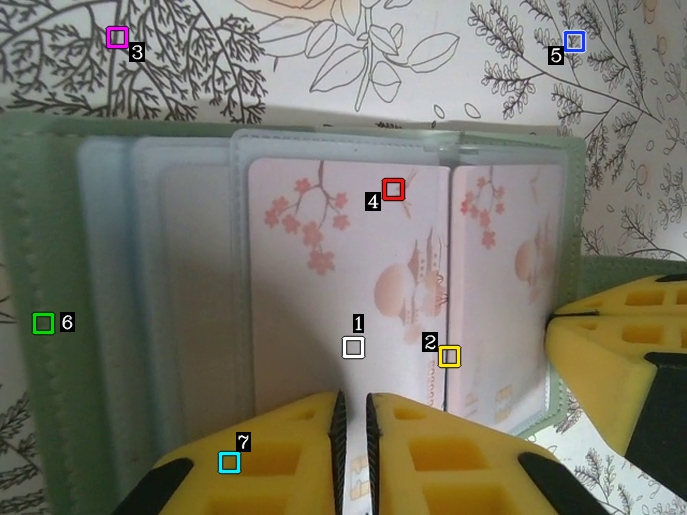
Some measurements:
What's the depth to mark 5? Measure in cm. Estimated at 14.4 cm.
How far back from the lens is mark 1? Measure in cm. Mark 1 sits about 9.7 cm away.
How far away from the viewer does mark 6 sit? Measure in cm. I'd estimate 7.3 cm.
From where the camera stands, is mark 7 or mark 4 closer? Mark 7 is nearer the lens.
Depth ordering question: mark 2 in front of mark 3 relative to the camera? no
